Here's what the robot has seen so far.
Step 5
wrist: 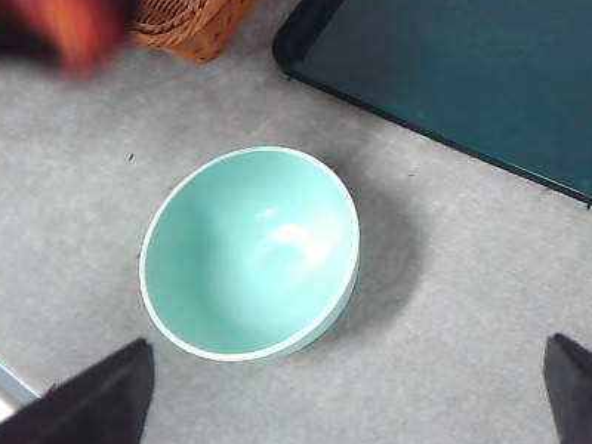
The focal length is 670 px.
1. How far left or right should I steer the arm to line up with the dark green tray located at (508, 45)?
right: 10.3 centimetres
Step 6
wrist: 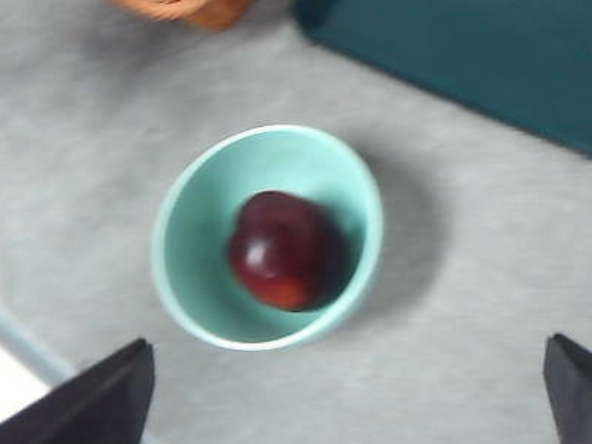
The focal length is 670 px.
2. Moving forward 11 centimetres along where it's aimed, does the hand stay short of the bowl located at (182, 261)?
yep
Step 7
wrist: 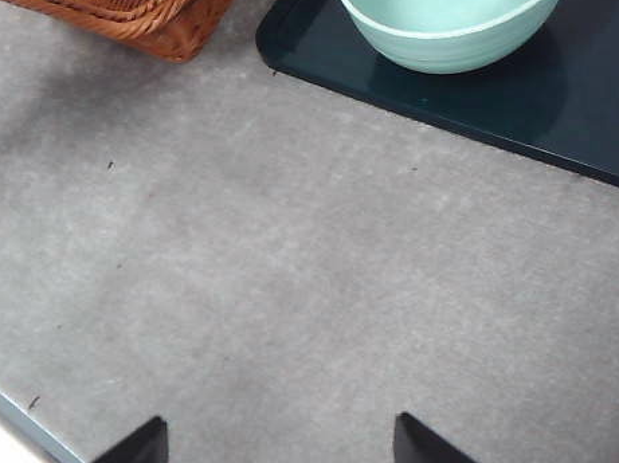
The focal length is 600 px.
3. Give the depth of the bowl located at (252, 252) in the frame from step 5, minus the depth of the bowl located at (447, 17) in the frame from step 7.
5.5 centimetres
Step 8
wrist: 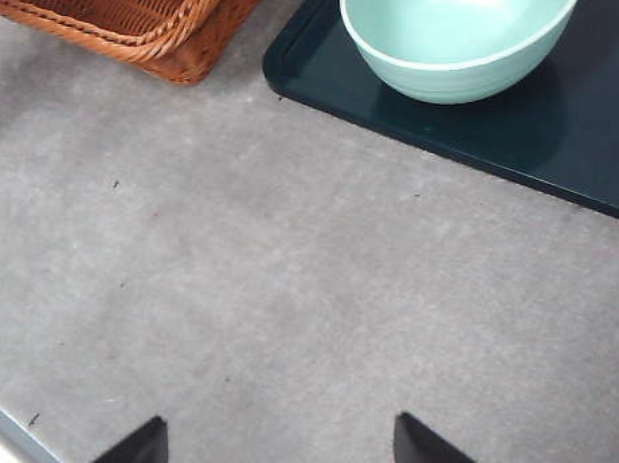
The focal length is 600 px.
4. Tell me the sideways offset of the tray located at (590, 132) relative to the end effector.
right: 16.1 centimetres
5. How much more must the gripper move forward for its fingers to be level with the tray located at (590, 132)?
21.9 centimetres
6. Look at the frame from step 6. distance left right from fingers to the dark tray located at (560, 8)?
right: 12.5 centimetres
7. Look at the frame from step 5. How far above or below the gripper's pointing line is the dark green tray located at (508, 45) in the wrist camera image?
up: 0.8 centimetres
